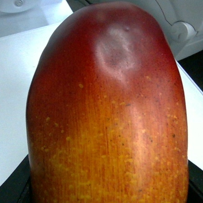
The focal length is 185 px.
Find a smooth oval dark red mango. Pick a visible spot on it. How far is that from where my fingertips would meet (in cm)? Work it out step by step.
Where the fingertips would meet: at (97, 138), depth ≈ 10.0 cm
Smooth oval dark red mango: at (109, 116), depth ≈ 5.8 cm
Forward = object depth − fingertip depth = 5.8 − 10.0 = -4.2 cm
Right of the fingertips ≈ 0.0 cm
Down from the fingertips ≈ -1.7 cm
Distance = √(forward² + right² + down²) = √((-4.2)² + 0.0² + (-1.7)²) = 4.5 cm
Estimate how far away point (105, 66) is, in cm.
6.2
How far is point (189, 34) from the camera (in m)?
0.260
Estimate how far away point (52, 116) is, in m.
0.062
